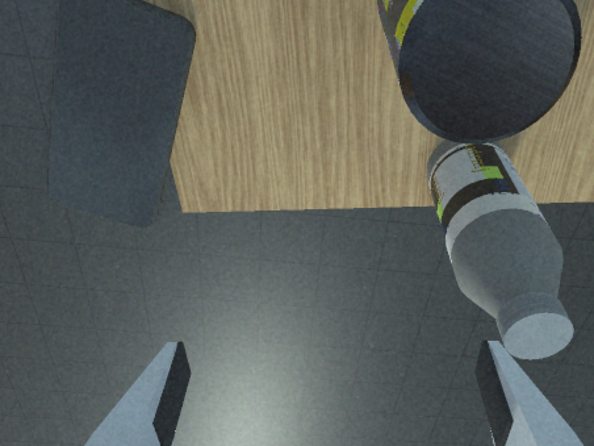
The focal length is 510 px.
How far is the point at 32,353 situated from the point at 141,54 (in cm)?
31.2

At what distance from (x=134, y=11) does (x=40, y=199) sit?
0.161 metres

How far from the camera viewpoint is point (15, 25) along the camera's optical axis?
0.309 meters

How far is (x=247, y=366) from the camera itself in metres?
0.471

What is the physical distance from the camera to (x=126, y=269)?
0.410m

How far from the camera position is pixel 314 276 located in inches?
15.91

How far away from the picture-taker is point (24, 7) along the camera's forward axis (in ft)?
0.993

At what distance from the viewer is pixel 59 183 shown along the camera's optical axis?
1.175 feet

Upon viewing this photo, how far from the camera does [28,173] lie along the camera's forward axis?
365mm

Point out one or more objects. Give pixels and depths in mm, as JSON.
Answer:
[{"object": "can", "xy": [476, 34], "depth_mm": 176}, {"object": "bottle", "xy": [500, 245], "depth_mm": 236}]

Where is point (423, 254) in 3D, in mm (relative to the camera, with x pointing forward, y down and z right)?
(385, 25, 98)

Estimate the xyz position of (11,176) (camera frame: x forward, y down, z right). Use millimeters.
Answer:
(368, -31, -196)

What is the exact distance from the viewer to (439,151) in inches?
12.84
